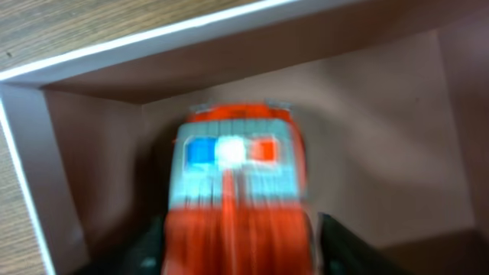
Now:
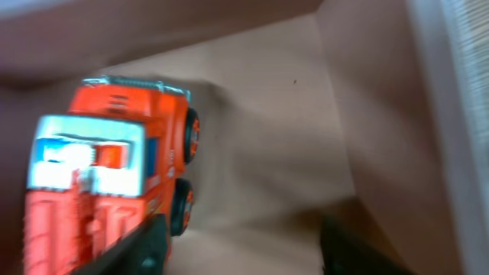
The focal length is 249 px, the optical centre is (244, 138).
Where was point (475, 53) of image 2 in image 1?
out of view
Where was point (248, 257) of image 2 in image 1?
out of view
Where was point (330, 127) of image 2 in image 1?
[435, 176]
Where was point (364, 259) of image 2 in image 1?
on the gripper
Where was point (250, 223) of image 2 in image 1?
hidden
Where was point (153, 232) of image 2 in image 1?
on the gripper
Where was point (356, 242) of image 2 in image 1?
on the gripper
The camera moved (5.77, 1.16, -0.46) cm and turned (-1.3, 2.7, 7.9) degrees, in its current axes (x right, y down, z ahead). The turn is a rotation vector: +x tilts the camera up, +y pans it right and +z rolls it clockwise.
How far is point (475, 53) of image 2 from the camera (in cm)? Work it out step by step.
Match in image 1: out of view, so can't triangulate
Depth ≈ 16.7 cm
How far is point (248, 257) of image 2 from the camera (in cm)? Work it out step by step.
Match in image 1: out of view, so can't triangulate
Depth ≈ 16.9 cm
